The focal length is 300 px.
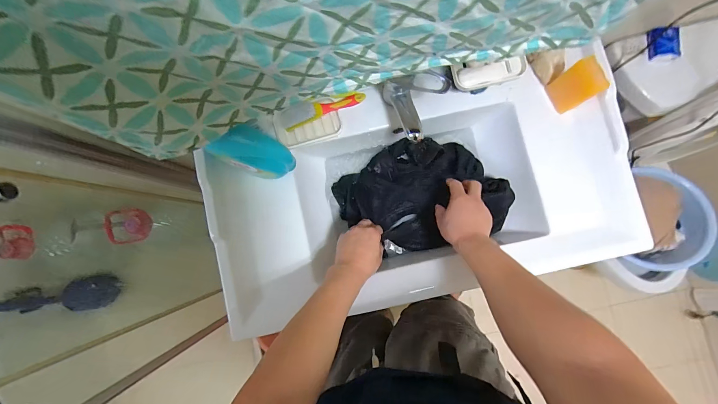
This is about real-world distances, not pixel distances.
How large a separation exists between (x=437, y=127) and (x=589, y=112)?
0.298 meters

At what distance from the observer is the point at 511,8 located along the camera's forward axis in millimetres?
251

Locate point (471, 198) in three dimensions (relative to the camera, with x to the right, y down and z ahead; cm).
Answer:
(20.4, -0.6, 55.4)

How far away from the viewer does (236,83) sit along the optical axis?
0.938 ft

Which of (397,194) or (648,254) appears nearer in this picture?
(397,194)

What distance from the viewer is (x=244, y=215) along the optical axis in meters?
0.608

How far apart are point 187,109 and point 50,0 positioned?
0.128 metres

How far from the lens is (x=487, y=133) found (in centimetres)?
68.9

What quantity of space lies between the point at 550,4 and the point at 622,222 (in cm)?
53.6

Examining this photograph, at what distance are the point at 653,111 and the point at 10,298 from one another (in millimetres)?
1901

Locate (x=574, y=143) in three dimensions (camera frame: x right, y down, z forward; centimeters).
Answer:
(44.4, -12.0, 62.8)

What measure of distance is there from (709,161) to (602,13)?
1.356m

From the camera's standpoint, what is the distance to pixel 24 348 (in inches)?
41.63

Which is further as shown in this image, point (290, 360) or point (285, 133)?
point (285, 133)

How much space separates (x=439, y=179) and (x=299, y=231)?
32.7cm

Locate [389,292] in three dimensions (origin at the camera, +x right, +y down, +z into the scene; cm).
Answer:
(6.1, 18.1, 61.0)

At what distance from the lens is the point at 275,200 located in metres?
0.618

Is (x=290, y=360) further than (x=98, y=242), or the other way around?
(x=98, y=242)

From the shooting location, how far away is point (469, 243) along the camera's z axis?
501 mm

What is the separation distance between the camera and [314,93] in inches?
13.07

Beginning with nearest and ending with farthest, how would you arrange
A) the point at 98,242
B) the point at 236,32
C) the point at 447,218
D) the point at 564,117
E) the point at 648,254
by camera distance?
1. the point at 236,32
2. the point at 447,218
3. the point at 564,117
4. the point at 648,254
5. the point at 98,242

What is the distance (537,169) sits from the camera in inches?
26.54

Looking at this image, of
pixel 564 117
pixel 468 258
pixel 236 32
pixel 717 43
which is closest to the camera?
pixel 236 32
